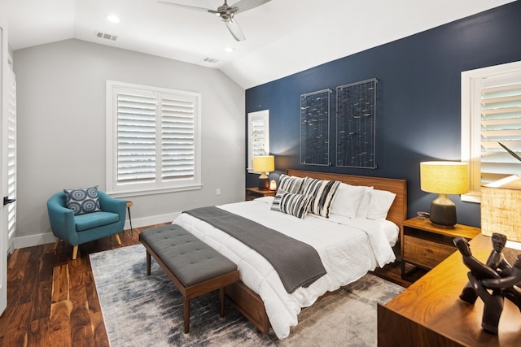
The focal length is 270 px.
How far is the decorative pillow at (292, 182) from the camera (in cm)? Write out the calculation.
Opposite edges: (278, 184), (302, 184)
Physical size ≈ 34.9 cm
Size in pixels = 302 − 278 = 24 px
Depth = focal length × physical size / size in pixels = 270 × 34.9 / 24 = 392.6 cm
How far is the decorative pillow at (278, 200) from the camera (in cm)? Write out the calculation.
Opposite edges: (282, 189), (275, 211)
Physical size ≈ 30.3 cm
Size in pixels = √((282 − 275)² + (211 − 189)²) = 23 px
Depth = focal length × physical size / size in pixels = 270 × 30.3 / 23 = 355.7 cm
